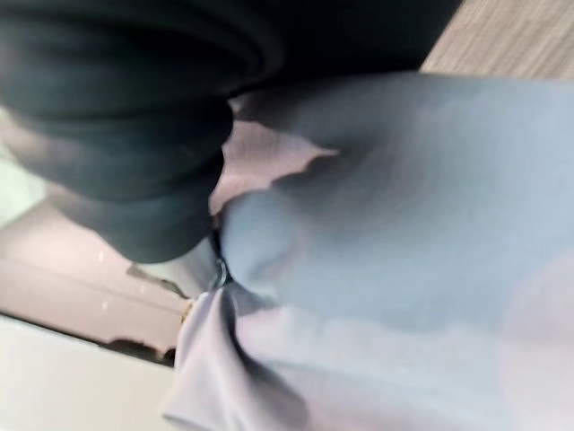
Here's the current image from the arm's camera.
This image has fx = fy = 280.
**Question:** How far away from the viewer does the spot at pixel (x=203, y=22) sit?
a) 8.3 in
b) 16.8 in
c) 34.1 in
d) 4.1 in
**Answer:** d

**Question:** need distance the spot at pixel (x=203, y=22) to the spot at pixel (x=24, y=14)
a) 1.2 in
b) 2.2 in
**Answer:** b

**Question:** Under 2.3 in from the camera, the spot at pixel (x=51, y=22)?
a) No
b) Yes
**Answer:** a

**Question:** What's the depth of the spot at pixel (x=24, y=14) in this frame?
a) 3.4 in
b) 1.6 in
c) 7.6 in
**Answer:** a

